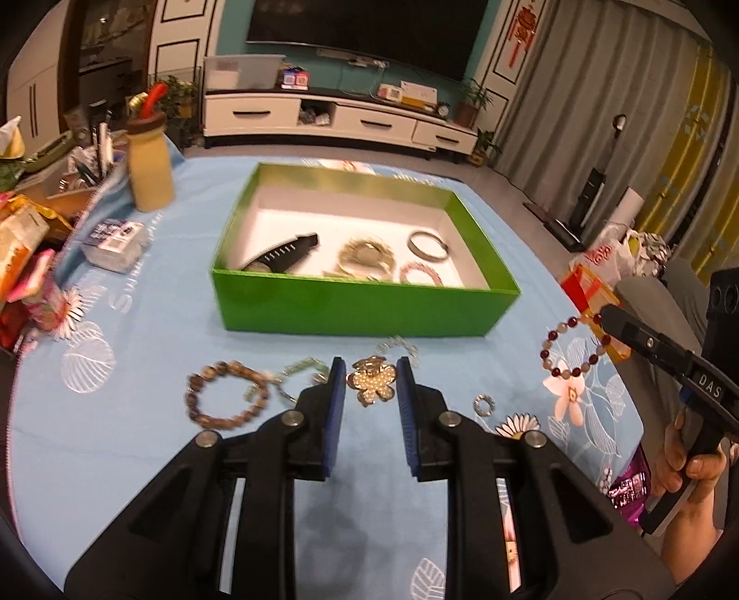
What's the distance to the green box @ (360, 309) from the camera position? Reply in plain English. From the viewpoint of this photo, the green box @ (360, 309) is 23.0 cm away.
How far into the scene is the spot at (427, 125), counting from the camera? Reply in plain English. The distance from the camera to the spot at (427, 125) is 180.2 cm.
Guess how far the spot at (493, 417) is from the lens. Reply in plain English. The distance between the lens and the spot at (493, 417) is 23.3 cm.
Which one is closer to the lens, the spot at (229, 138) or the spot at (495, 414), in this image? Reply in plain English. In the comparison between the spot at (229, 138) and the spot at (495, 414), the closer to the camera is the spot at (495, 414).
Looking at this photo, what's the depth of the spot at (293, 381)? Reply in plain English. The z-distance from the camera to the spot at (293, 381) is 21.6 cm.
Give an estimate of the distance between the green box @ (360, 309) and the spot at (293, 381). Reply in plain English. The segment joining the green box @ (360, 309) and the spot at (293, 381) has a length of 8.1 cm.
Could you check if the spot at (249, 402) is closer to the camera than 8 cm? No.
